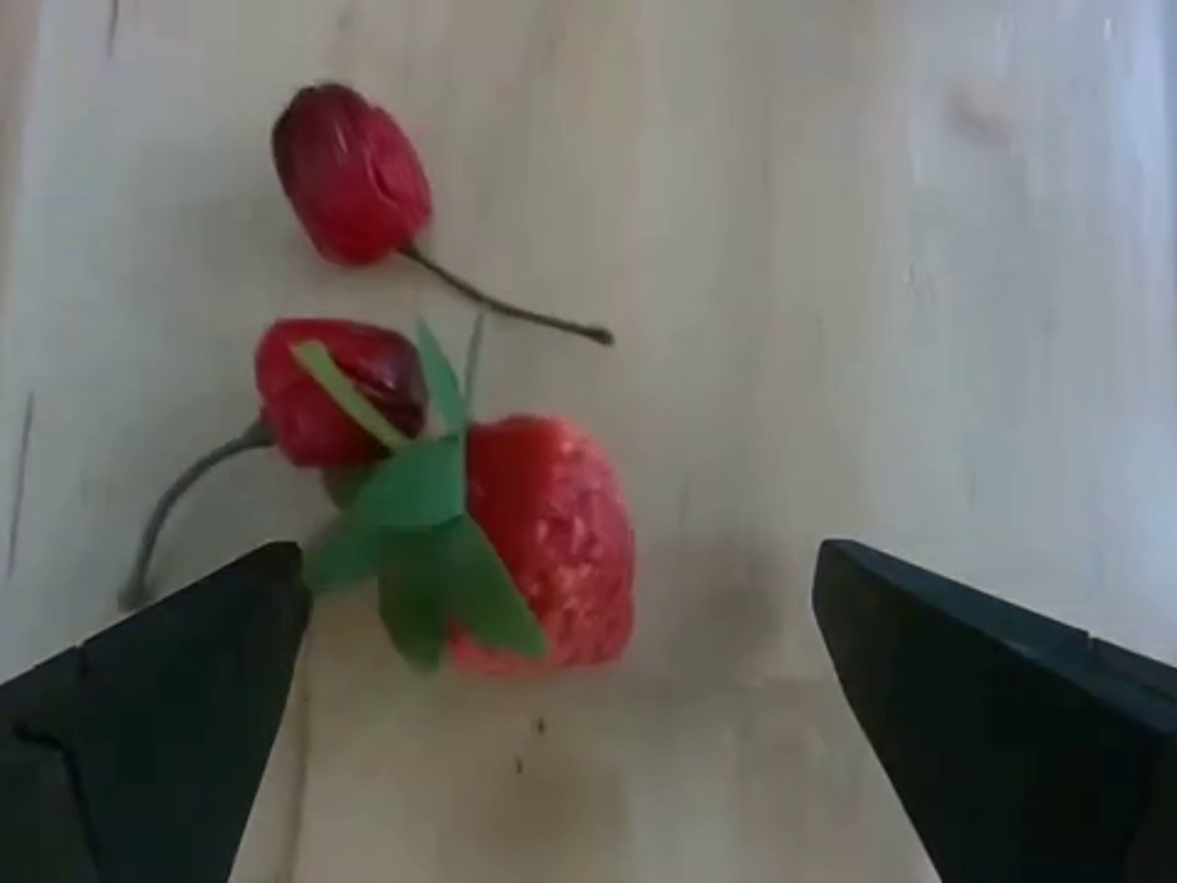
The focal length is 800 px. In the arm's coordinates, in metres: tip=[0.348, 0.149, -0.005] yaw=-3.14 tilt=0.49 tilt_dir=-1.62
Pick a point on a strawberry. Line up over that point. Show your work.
Strawberry: pixel (548, 570)
Spot straight below the gripper: (582, 573)
Error right in the picture ≈ -0.007 m
Error up in the picture ≈ 0.001 m
Picture right, in the arm's axes = (cos(yaw), sin(yaw)) = (cos(-3.14), sin(-3.14)) = (-1.000, -0.002)
Picture up, in the arm's axes = (-sin(yaw), cos(yaw)) = (0.002, -1.000)
Move = error right * picture right + error up * picture up = -0.007 * (-1.000, -0.002) + 0.001 * (0.002, -1.000) = (0.007, -0.001) m
Target = tip + move = (0.348, 0.149) + (0.007, -0.001) = (0.355, 0.148) m
Length of the move = sqrt(0.007^2 + (-0.001)^2) = 0.007 m
Lined up to begin with (within 0.02 m)? 0.007 < 0.02, so yes
